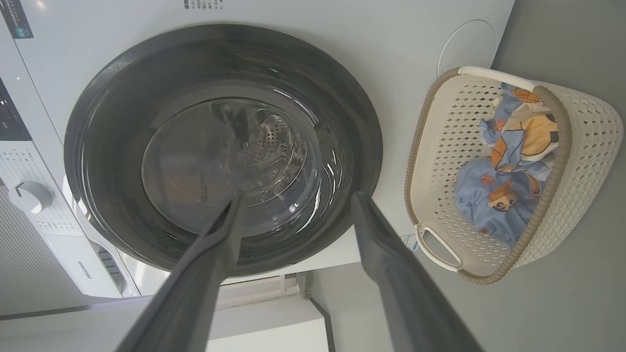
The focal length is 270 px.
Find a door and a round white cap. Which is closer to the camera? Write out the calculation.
Door: pixel (106, 123), depth ~ 32.9 cm
Round white cap: pixel (466, 47), depth ~ 40.6 cm
Comparison: 32.9 < 40.6
Closer: door
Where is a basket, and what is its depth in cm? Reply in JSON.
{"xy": [585, 139], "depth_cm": 25.9}
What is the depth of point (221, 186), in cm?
50.3
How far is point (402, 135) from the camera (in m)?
0.47
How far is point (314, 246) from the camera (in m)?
0.55
